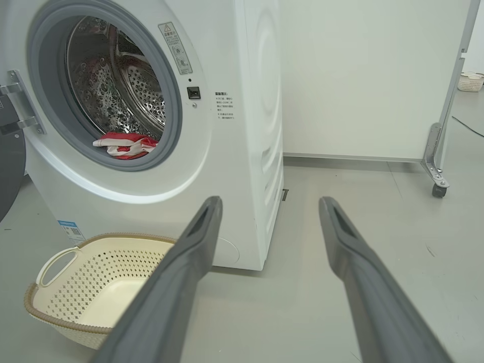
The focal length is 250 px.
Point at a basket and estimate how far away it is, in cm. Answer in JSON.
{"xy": [80, 301], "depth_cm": 60.6}
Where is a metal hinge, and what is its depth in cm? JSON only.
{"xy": [15, 88], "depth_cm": 50.7}
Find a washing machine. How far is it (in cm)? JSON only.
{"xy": [75, 69], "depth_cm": 55.2}
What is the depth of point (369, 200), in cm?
94.4
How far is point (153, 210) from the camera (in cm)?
60.6
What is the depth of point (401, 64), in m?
0.870
